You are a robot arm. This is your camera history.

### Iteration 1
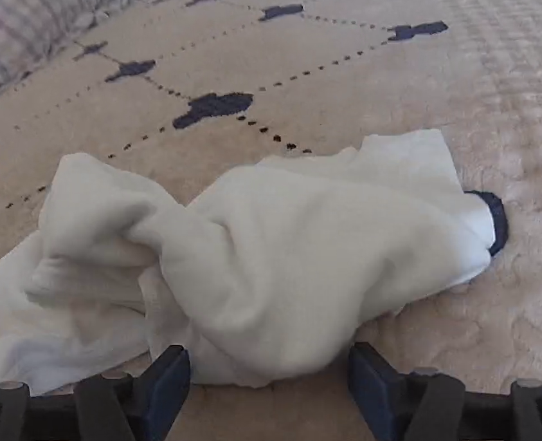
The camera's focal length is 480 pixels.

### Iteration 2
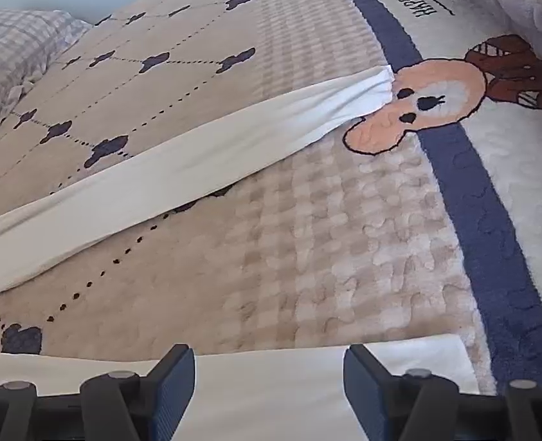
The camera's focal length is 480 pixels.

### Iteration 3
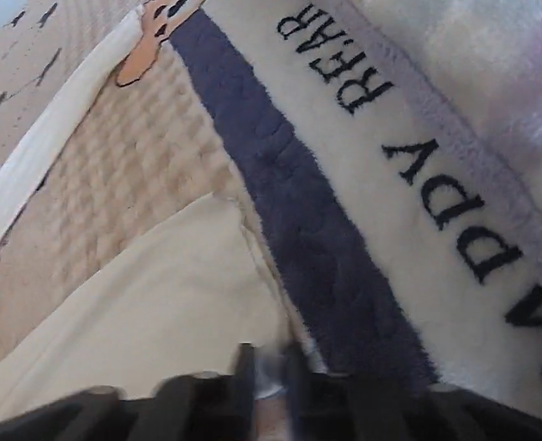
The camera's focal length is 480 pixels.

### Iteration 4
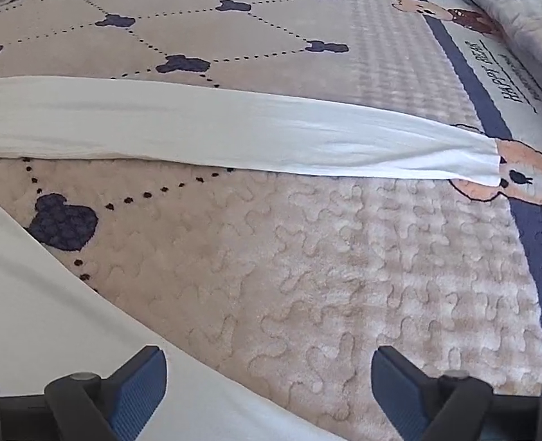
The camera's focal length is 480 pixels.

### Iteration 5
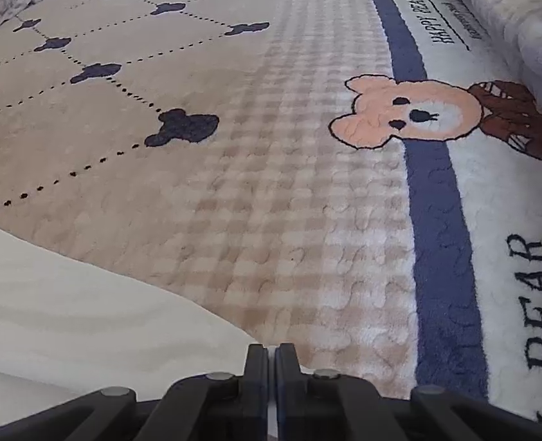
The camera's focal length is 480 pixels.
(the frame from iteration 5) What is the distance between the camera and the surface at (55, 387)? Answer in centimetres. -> 19.0 cm
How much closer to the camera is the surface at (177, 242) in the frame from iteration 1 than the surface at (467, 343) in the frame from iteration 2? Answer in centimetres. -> 8.4 cm
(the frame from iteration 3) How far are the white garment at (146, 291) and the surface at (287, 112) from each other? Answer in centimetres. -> 10.6 cm
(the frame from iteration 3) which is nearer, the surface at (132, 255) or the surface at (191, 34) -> The surface at (132, 255)
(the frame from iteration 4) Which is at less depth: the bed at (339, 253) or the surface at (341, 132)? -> The bed at (339, 253)
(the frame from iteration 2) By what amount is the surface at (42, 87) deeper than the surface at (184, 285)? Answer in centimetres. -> 69.2 cm
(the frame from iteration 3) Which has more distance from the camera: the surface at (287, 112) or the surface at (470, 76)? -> The surface at (287, 112)
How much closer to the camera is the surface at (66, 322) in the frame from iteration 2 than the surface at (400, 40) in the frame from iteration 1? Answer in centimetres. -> 5.4 cm
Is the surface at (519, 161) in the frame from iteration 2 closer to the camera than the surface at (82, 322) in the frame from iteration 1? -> No
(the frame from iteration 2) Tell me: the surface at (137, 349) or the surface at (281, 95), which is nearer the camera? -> The surface at (137, 349)
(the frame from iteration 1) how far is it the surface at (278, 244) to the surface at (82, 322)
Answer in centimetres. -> 7.5 cm
